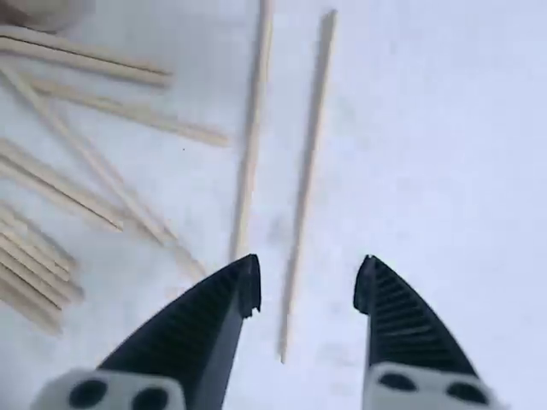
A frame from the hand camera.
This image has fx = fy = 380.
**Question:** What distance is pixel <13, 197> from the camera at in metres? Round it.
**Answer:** about 0.19 m

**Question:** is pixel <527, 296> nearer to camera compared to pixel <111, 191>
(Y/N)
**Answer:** N

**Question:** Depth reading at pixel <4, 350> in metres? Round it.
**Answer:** about 0.20 m

